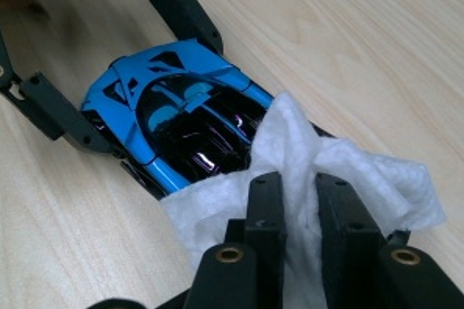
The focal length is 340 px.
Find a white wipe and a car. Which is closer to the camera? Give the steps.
White wipe: pixel (391, 181), depth ≈ 11.3 cm
Car: pixel (175, 105), depth ≈ 14.1 cm
Comparison: 11.3 < 14.1
Answer: white wipe
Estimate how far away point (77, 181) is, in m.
0.15
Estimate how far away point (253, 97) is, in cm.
15.0
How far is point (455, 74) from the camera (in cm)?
19.4
